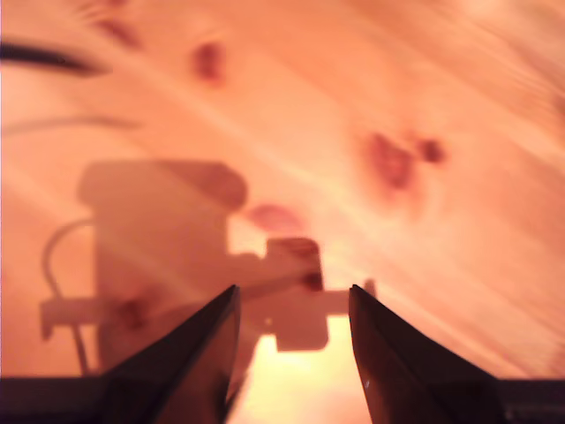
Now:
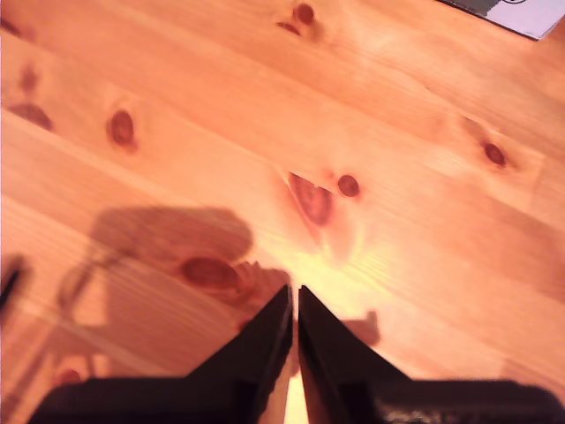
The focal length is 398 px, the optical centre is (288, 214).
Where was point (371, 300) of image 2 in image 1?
[437, 270]
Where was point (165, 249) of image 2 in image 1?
[241, 191]
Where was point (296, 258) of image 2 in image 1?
[368, 218]
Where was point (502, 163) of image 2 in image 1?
out of view
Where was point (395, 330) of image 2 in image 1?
[457, 302]
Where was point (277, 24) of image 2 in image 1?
out of view
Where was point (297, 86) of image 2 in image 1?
[390, 38]
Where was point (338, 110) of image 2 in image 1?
[430, 70]
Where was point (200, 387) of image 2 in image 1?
on the gripper
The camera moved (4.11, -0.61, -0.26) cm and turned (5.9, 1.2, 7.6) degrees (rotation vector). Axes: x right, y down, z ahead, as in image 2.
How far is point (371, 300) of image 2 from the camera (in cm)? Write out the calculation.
In image 1: (437, 270)
Lens distortion: small
With the camera's turn undone = (437, 270) rotated by (-5.9, -1.2, -7.6) degrees = (439, 292)
Disparity in x = 439 - 371 = 68 px
Pixels from centre = 439 - 288 = 151 px
Depth = (focal length * move right - pixels from centre * move ahead) / disparity = (398 * 4.11 - 151 * (-0.26)) / 68 = (1635.78 - (-39.26)) / 68 = 1675.04 / 68 = 24.6 cm
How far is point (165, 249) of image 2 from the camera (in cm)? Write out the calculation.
In image 1: (241, 191)
Lens distortion: small
With the camera's turn undone = (241, 191) rotated by (-5.9, -1.2, -7.6) degrees = (233, 239)
Disparity in x = 233 - 165 = 68 px
Pixels from centre = 233 - 288 = -55 px
Depth = (focal length * move right - pixels from centre * move ahead) / disparity = (398 * 4.11 - (-55) * (-0.26)) / 68 = (1635.78 - 14.3) / 68 = 1621.48 / 68 = 23.8 cm
